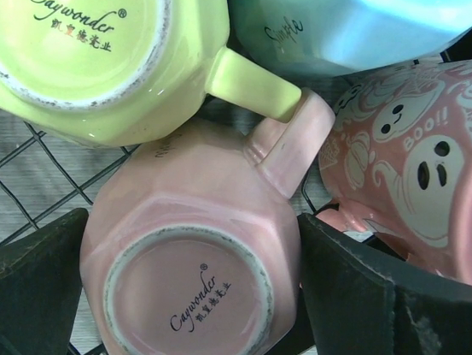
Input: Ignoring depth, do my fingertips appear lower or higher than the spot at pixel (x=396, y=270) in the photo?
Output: higher
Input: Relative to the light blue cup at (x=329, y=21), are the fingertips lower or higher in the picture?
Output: lower
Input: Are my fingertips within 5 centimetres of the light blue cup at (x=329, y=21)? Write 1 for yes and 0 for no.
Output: 0
